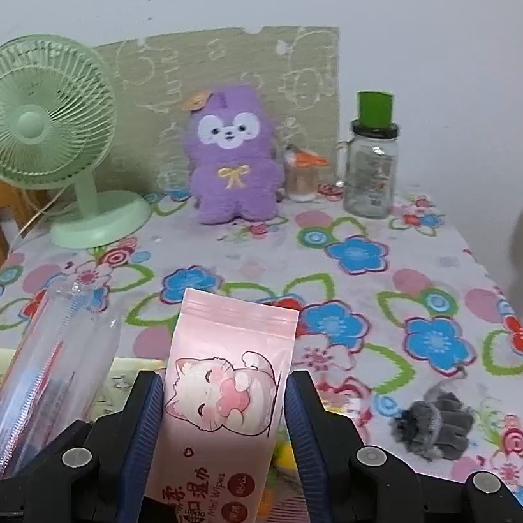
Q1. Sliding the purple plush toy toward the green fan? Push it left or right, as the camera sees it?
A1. left

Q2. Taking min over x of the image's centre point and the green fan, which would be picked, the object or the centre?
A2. the object

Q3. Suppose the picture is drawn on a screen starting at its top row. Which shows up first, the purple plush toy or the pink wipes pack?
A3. the purple plush toy

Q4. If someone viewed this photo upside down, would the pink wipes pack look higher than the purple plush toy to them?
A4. yes

